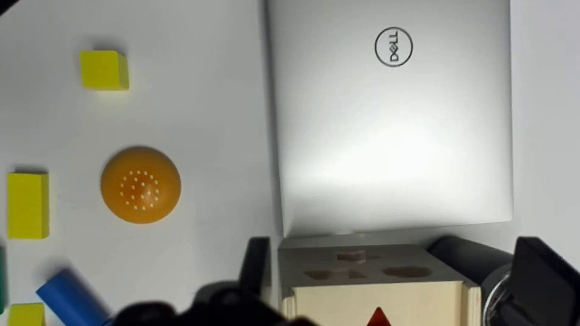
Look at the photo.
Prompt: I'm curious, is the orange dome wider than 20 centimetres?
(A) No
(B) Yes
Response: (A)

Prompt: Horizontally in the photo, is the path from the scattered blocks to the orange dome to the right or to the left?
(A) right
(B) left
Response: (A)

